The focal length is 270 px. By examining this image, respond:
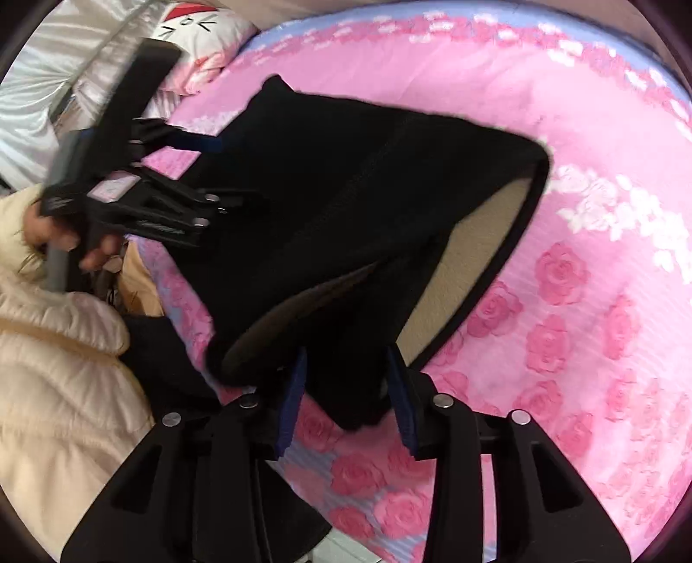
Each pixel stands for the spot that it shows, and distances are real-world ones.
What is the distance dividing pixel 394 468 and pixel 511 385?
0.076m

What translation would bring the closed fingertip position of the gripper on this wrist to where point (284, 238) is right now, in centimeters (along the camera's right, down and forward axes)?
(-4.2, -6.5, 3.8)

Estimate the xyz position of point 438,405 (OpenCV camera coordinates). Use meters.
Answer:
(0.027, 0.036, 0.068)

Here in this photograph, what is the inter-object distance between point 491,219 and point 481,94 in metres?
0.137

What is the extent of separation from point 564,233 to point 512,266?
0.044 m

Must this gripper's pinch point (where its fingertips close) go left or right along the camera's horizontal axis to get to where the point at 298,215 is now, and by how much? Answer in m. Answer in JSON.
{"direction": "left", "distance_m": 0.033}

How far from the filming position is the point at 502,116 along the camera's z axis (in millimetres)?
147

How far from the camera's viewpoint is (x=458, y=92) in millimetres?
169

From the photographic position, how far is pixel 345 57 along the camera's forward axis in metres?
0.251

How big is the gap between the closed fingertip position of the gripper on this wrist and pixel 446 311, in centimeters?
5.3

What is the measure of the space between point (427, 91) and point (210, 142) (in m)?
0.187

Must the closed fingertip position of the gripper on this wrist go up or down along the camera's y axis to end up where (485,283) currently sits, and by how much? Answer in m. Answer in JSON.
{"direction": "up", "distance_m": 0.036}

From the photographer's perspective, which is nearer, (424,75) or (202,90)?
(424,75)

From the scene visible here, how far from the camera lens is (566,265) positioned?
0.358 ft

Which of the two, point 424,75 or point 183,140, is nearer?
point 183,140

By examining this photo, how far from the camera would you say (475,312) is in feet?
0.405

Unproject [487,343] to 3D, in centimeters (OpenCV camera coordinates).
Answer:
(7.0, 3.1, 11.7)

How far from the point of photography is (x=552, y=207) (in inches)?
4.68

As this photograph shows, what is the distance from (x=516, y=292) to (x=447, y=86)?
0.622 feet

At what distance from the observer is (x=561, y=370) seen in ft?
0.328

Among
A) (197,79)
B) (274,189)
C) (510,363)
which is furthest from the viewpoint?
(197,79)

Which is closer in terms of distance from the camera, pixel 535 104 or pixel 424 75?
pixel 535 104

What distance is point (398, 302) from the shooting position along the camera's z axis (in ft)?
0.399

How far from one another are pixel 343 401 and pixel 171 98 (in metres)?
0.990

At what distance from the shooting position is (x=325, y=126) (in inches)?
6.85

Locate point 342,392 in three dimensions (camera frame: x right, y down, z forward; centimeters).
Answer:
(-0.2, 5.6, 12.6)

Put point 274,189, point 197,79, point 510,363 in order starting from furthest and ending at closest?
1. point 197,79
2. point 274,189
3. point 510,363
